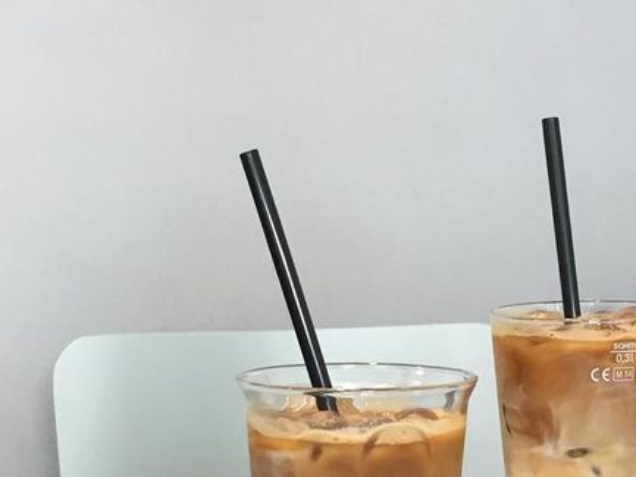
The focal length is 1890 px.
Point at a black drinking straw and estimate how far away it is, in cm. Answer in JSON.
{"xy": [288, 276], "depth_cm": 79.3}
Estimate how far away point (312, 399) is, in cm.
73.2
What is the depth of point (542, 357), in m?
0.809
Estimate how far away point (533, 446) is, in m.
0.821
